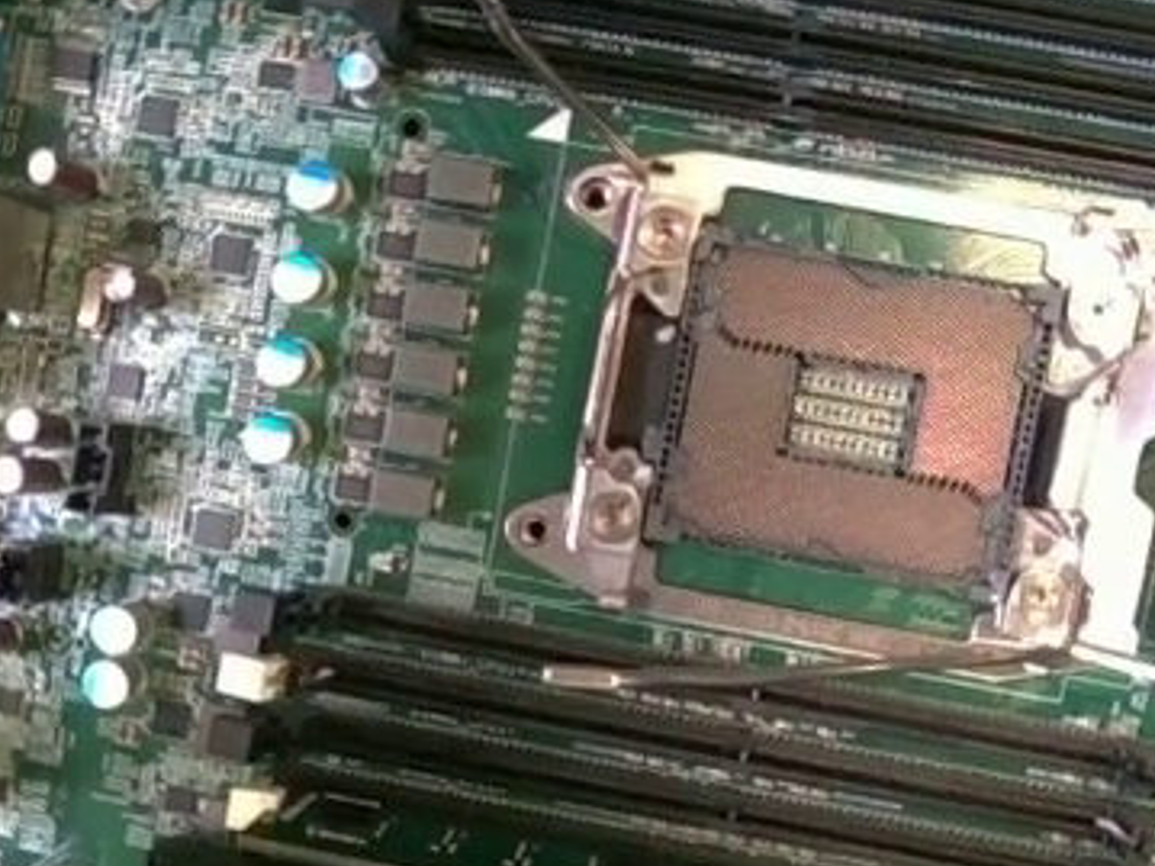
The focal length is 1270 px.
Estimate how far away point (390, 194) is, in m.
0.212
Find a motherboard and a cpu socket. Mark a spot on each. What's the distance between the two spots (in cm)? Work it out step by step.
Motherboard: at (1047, 333), depth ~ 20.5 cm
Cpu socket: at (818, 407), depth ~ 20.8 cm
Offset across the image ~ 3.8 cm
Depth offset = 20.8 - 20.5 = 0.3 cm
Distance = sqrt(offset across the image**2 + depth offset**2) = sqrt(3.8**2 + 0.3**2) = 3.8 cm
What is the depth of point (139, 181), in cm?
21.5
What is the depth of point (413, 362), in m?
0.208
